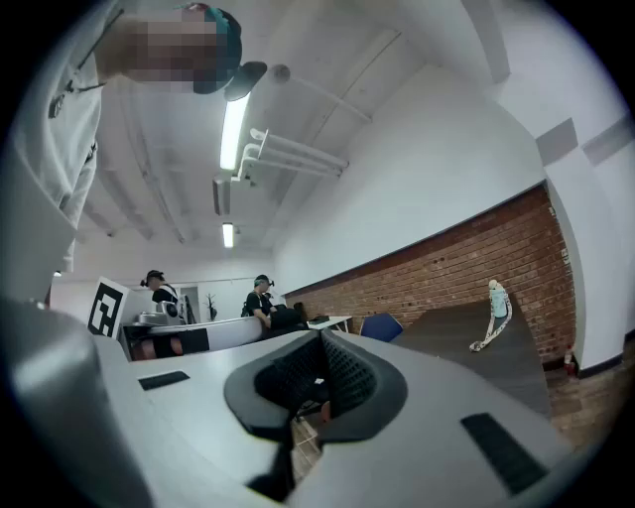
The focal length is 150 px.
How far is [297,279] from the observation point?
12.183 feet

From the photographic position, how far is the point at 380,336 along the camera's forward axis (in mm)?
1499

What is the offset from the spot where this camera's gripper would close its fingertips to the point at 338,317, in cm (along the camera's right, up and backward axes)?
(36.2, -105.6, -243.1)

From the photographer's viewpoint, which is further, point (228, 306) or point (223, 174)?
point (228, 306)

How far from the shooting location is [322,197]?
2653 millimetres

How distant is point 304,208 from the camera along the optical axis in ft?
10.651

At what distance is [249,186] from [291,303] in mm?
3682

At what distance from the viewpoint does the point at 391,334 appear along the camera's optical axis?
146.6 cm

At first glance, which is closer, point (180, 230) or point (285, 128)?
point (285, 128)

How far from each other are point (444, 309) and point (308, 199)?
297.4 centimetres

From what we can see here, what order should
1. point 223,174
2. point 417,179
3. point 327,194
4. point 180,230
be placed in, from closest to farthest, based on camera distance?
point 417,179 → point 223,174 → point 327,194 → point 180,230

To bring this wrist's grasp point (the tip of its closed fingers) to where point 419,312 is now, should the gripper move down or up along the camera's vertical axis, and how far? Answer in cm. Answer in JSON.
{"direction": "down", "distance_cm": 58.4}

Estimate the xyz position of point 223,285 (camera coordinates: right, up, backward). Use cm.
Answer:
(-309.6, -95.9, -434.6)

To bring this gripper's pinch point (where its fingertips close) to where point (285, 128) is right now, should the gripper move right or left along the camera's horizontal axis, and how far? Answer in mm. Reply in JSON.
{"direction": "left", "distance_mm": 490}

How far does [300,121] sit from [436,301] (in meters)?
2.881

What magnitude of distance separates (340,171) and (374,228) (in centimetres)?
115.6

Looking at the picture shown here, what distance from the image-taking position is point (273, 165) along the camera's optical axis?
181.3 centimetres

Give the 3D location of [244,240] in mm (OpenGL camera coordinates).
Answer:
(-2465, 505, -4647)

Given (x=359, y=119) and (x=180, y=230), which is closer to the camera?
(x=359, y=119)

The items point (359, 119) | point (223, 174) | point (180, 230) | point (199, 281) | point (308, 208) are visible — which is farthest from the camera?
point (199, 281)

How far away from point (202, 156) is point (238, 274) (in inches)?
145.81

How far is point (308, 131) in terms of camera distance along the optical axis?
1898 millimetres

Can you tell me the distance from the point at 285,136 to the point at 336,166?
0.940 meters

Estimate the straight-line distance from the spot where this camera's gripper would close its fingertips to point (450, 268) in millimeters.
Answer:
1682

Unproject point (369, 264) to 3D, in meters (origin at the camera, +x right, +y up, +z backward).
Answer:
(0.718, -0.123, -2.054)

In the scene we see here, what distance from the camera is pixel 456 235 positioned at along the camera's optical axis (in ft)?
3.671

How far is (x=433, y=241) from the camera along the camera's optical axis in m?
1.324
